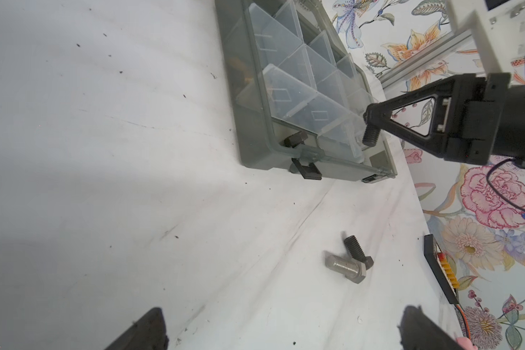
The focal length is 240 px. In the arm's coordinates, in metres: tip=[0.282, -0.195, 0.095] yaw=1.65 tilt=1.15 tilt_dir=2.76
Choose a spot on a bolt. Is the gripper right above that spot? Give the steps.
Bolt: at (350, 268)
Where the gripper would land: (182, 324)
Offset right in the image ≈ 0.179 m
Offset up in the image ≈ 0.050 m
Image right, in the arm's axes = (cos(yaw), sin(yaw)) = (cos(1.65), sin(1.65)) = (-0.079, 0.997)
Image up, in the arm's axes = (-sin(yaw), cos(yaw)) = (-0.997, -0.079)
Move = offset right · image right + offset up · image up = 0.179 · (-0.079, 0.997) + 0.050 · (-0.997, -0.079) = (-0.064, 0.175) m
Goal = tip + move = (0.282, -0.195) + (-0.064, 0.175) = (0.218, -0.020) m
Length of the move = √((-0.064)² + 0.175²) = 0.186 m
Lined up (within 0.02 m)? 0.186 ≥ 0.02, so no
